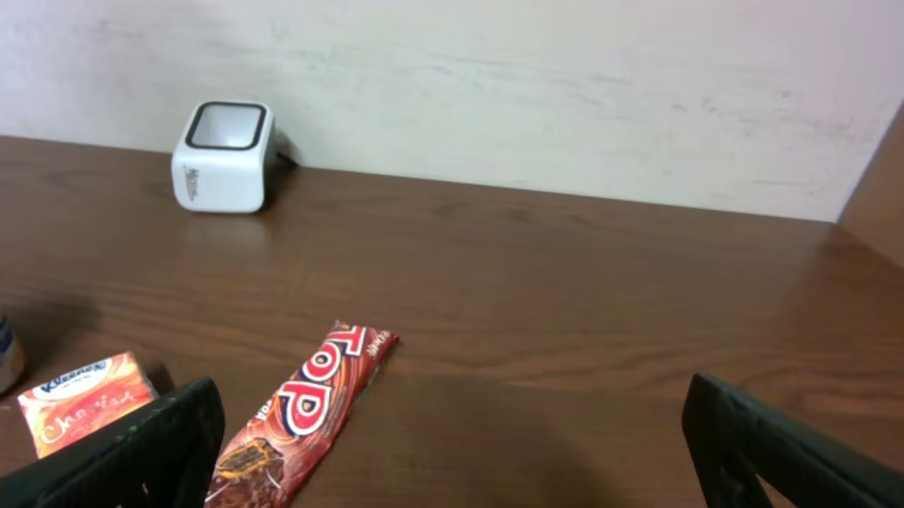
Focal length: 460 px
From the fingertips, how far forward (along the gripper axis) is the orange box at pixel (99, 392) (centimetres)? 11.8 cm
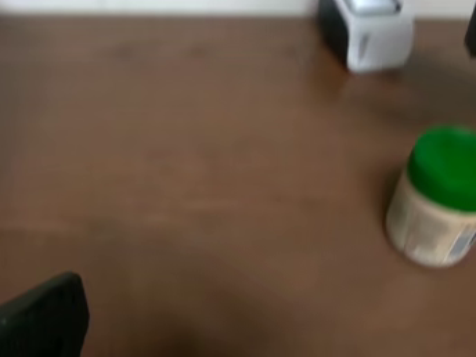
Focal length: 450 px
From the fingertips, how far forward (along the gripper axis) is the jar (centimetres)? 17.7 cm
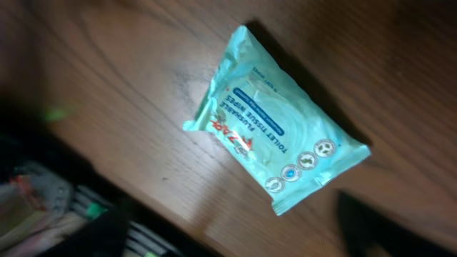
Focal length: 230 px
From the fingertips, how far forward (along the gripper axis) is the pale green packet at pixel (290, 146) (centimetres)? 7.4 cm
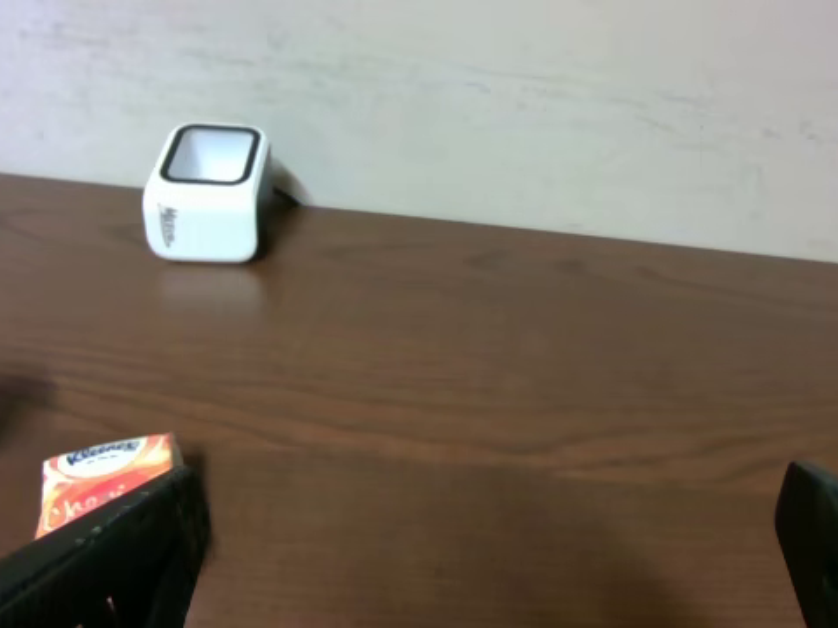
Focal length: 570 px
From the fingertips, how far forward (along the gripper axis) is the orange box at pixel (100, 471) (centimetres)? 12.4 cm
